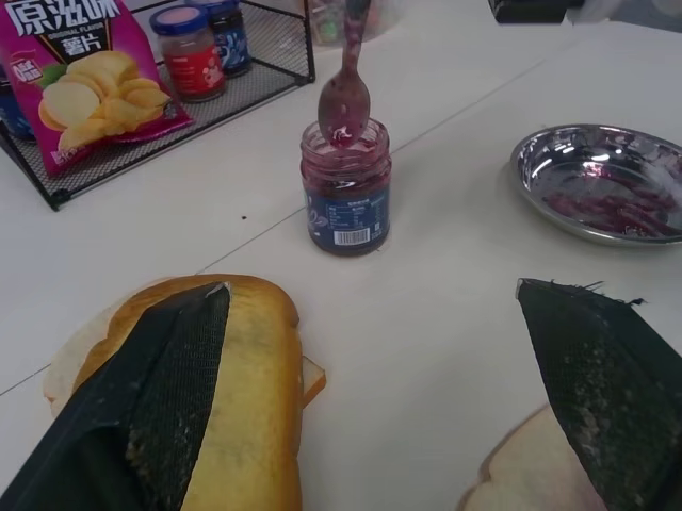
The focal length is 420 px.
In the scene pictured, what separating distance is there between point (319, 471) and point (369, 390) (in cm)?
4.8

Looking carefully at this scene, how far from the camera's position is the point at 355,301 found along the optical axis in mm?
268

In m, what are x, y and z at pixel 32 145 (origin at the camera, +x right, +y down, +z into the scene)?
(-0.305, -0.112, 0.417)

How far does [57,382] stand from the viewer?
0.235 m

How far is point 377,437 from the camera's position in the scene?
0.209 meters

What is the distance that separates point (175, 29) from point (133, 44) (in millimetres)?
76

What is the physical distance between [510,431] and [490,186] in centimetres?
19.8

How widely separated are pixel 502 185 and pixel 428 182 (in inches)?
2.28

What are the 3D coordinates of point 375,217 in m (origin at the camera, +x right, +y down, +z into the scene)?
(0.023, -0.025, 0.268)

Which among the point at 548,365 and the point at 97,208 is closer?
the point at 548,365

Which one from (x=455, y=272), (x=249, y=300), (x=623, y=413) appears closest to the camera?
(x=623, y=413)

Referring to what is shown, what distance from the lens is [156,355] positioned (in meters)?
0.066

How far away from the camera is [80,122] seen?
0.350 m

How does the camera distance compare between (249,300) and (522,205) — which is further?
(522,205)

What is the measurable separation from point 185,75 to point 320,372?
0.367m

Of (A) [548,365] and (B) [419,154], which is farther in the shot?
(B) [419,154]

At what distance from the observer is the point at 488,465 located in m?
0.190

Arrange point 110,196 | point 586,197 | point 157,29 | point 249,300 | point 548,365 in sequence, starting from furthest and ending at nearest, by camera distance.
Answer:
point 157,29, point 110,196, point 586,197, point 249,300, point 548,365

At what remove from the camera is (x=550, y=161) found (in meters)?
0.338

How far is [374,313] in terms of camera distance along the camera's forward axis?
26.1 cm

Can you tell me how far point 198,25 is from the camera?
0.419 m

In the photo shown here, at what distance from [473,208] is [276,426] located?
218 millimetres

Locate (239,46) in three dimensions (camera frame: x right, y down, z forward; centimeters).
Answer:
(-11.6, -24.5, 48.7)
